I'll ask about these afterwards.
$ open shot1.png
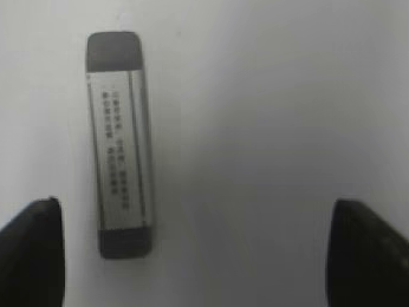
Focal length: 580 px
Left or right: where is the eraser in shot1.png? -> left
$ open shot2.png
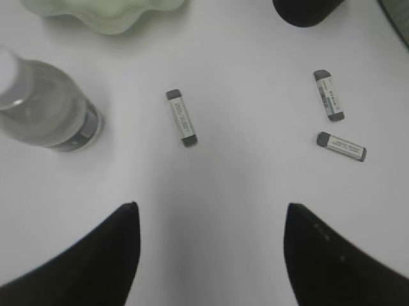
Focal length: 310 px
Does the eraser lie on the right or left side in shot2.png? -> right
